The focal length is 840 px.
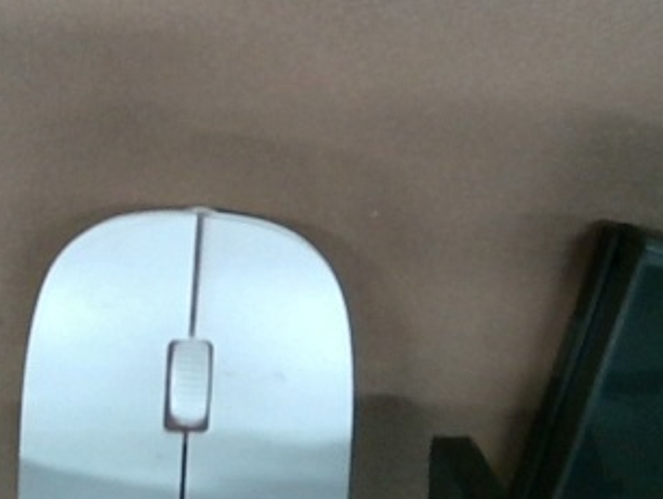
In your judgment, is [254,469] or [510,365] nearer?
[254,469]

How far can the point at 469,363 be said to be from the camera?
0.16m

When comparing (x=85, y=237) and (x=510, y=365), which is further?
(x=510, y=365)

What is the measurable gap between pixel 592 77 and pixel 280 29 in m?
0.06

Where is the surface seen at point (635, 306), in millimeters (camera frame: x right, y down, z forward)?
(49, 9, 145)

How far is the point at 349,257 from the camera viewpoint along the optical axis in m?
0.15

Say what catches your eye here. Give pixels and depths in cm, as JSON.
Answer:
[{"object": "white mouse", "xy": [189, 450], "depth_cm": 13.8}]

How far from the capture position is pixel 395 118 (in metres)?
0.15

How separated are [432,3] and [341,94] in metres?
0.02

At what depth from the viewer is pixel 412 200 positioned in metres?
0.15

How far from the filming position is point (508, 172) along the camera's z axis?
0.15 meters

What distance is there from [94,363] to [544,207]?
0.272ft

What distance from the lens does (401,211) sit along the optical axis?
6.01 inches

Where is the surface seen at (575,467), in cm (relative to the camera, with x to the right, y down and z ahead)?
(4.1, 3.6, 15.1)

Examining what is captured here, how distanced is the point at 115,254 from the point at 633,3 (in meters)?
0.10

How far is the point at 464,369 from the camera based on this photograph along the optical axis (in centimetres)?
16.2

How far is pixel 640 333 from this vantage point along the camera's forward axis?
0.479 feet
